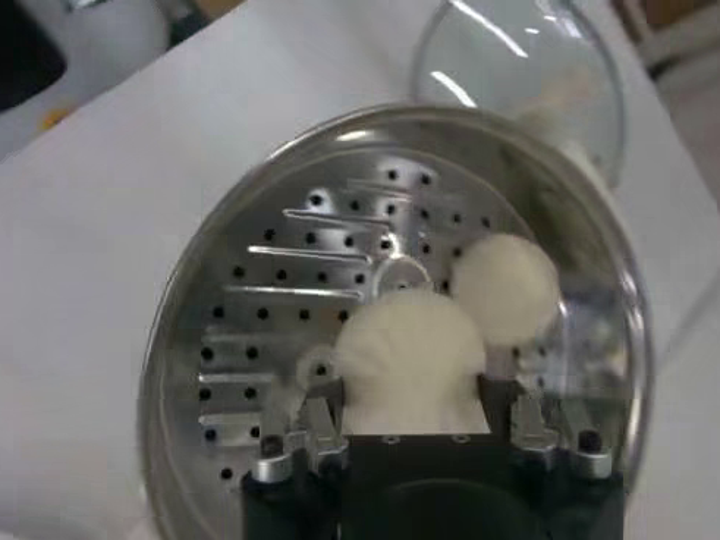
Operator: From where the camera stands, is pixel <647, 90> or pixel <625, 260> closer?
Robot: Going with pixel <625, 260>.
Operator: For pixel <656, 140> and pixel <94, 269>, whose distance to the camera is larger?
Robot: It would be pixel <656, 140>.
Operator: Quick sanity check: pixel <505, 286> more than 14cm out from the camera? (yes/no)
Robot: Yes
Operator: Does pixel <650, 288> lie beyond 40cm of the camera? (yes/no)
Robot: Yes
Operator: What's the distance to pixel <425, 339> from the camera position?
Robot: About 23.5cm.
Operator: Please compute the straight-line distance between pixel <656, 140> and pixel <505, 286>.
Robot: 43.2cm or so.
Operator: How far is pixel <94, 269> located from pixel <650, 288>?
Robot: Roughly 60.3cm.
